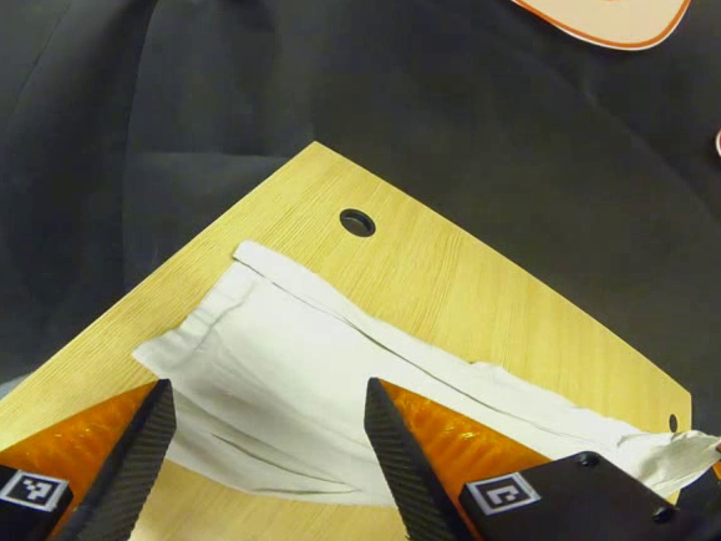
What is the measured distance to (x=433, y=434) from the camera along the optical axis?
0.372ft

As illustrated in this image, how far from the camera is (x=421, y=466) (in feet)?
0.317

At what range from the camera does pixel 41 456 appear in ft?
0.228

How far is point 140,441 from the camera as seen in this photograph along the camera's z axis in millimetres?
95

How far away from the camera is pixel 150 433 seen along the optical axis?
0.106 metres

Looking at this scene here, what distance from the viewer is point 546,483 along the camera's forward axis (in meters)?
0.075

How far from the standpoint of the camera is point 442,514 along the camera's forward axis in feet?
0.250

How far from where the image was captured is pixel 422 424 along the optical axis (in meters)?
0.120

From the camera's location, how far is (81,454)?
0.077 metres
